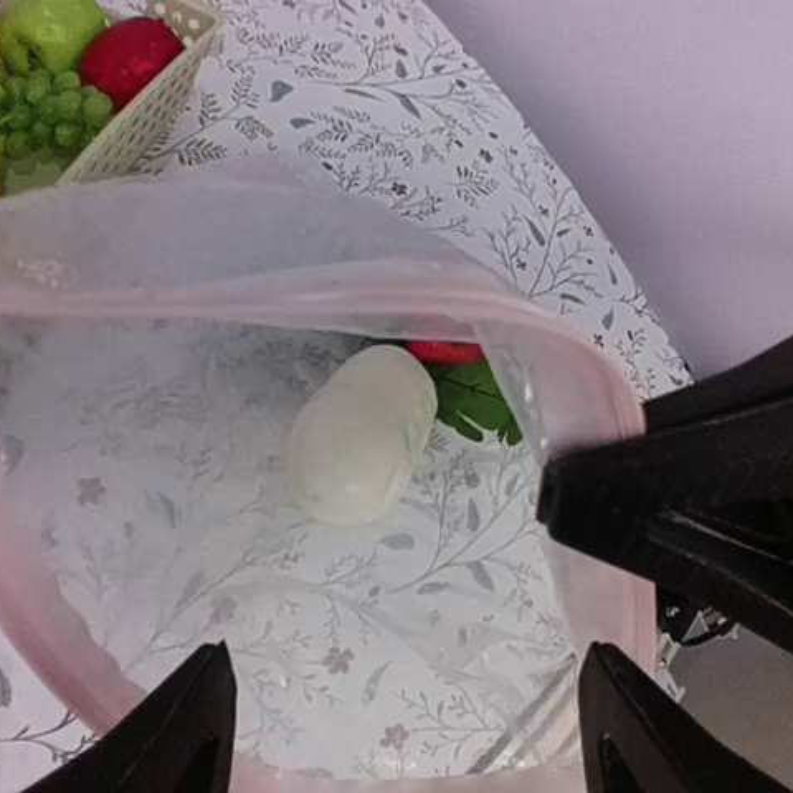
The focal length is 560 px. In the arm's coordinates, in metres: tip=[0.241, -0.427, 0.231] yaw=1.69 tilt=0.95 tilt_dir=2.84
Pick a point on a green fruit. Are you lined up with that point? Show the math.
Green fruit: at (50, 33)
Going straight down, the gripper lands at: (205, 622)
Gap right in the image: about -0.178 m
Gap up in the image: about 0.327 m
Image right, in the arm's axes = (cos(yaw), sin(yaw)) = (cos(1.69), sin(1.69)) = (-0.119, 0.993)
Image up, in the arm's axes = (-sin(yaw), cos(yaw)) = (-0.993, -0.119)
Move = gap right * image right + gap up * image up = -0.178 * (-0.119, 0.993) + 0.327 * (-0.993, -0.119) = (-0.304, -0.216) m
Target = tip + move = (0.241, -0.427) + (-0.304, -0.216) = (-0.063, -0.643) m
Distance to move = sqrt((-0.304)^2 + (-0.216)^2) = 0.373 m
Lined up (within 0.02 m)? 0.373 >= 0.02, so no
